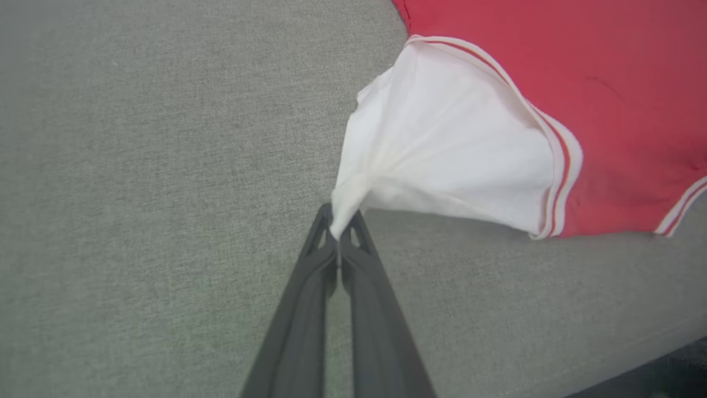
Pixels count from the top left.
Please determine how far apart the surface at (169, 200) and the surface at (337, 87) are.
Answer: 12.1 centimeters
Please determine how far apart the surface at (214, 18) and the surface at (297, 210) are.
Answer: 17.2 centimeters
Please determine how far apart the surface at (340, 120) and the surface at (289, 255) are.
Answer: 8.7 centimeters
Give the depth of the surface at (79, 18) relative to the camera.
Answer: 21.4 centimeters
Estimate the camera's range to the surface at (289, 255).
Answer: 14.8 centimeters
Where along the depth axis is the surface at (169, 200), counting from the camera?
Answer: 15.4 centimeters
